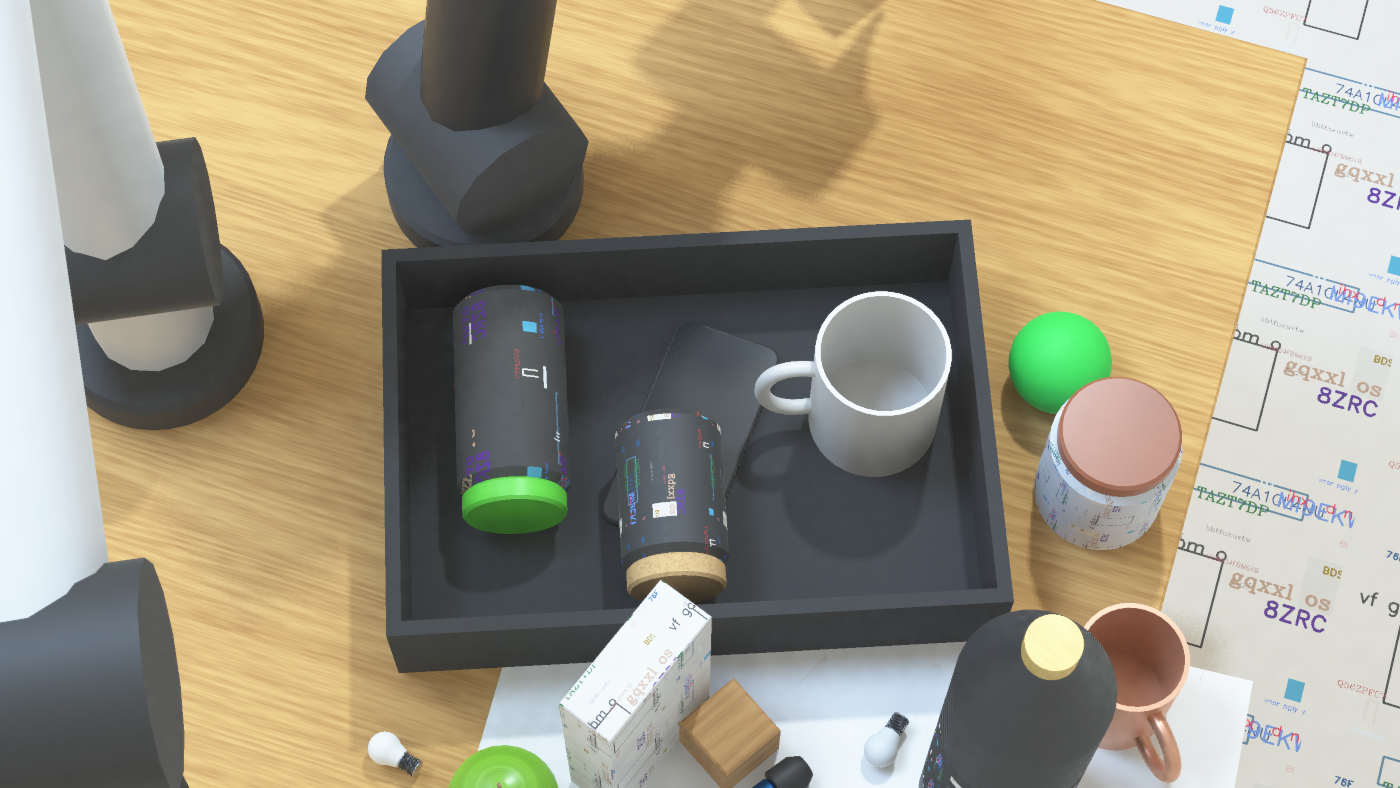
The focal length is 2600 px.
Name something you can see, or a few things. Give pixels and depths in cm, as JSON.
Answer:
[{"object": "bulb", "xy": [393, 753], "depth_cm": 160.2}, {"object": "mug", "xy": [1143, 681], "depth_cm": 163.3}]

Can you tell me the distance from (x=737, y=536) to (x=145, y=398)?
0.391m

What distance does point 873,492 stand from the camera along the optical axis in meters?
1.684

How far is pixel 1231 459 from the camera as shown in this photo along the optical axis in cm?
246.1

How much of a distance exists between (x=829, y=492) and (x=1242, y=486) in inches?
34.56

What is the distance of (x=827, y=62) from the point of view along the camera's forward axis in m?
1.816

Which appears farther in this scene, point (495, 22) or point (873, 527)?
point (873, 527)

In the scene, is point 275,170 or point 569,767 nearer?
point 569,767

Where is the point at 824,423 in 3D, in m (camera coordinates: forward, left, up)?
(1.651, -0.079, -0.019)

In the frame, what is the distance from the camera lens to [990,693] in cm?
136.5

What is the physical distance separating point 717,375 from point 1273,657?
0.887m

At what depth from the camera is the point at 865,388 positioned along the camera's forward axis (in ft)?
5.604

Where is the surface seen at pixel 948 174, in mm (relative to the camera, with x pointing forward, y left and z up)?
(1782, -170, 150)

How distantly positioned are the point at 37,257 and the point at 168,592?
572 mm

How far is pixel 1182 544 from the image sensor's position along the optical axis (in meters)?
2.427

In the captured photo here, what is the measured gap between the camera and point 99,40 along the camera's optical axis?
1400 millimetres

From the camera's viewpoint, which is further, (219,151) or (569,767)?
(219,151)

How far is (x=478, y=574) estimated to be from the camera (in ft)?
5.447
